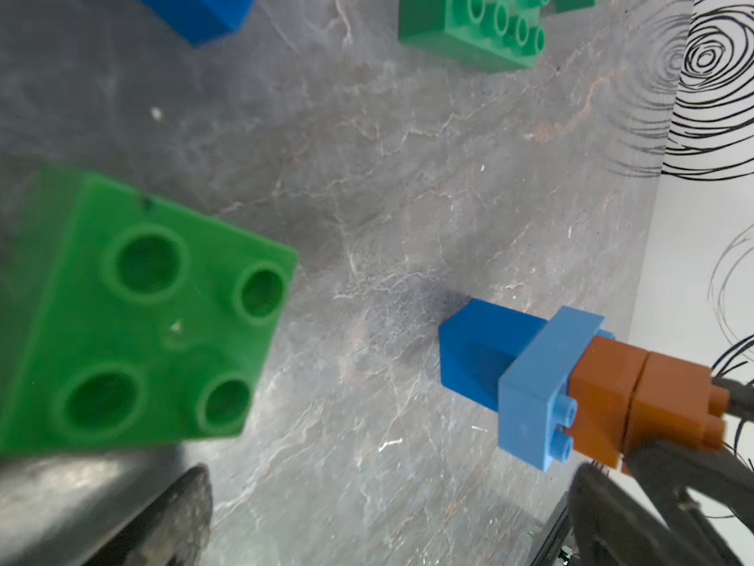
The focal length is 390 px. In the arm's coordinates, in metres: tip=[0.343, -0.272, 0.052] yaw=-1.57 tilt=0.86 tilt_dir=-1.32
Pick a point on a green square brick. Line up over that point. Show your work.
Green square brick: pixel (139, 320)
Going straight down, the gripper lands at: (288, 408)
Error right in the picture ~ -0.046 m
Error up in the picture ~ 0.054 m
Picture right, in the arm's axes = (cos(yaw), sin(yaw)) = (cos(-1.57), sin(-1.57)) = (0.001, -1.000)
Picture up, in the arm's axes = (-sin(yaw), cos(yaw)) = (1.000, 0.001)
Move = error right * picture right + error up * picture up = -0.046 * (0.001, -1.000) + 0.054 * (1.000, 0.001) = (0.054, 0.046) m
Goal = tip + move = (0.343, -0.272) + (0.054, 0.046) = (0.397, -0.226) m
Length of the move = sqrt(0.054**2 + 0.046**2) = 0.071 m
Lined up before moving (within 0.02 m)? 0.071 >= 0.02, so no
